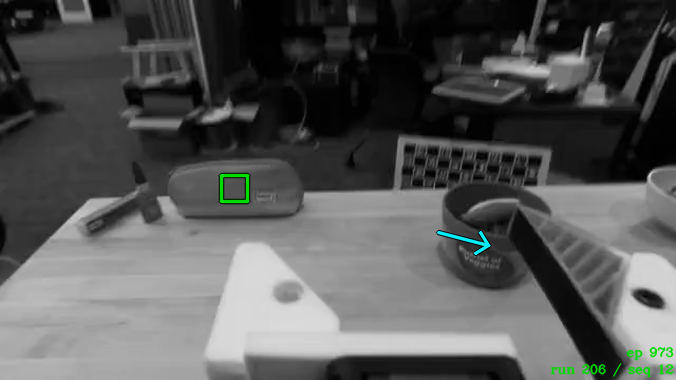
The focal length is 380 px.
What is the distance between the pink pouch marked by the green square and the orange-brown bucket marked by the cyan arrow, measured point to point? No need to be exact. 16in
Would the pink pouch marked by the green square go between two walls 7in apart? Yes
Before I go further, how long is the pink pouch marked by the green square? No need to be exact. 10in
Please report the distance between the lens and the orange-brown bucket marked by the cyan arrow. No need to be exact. 19in
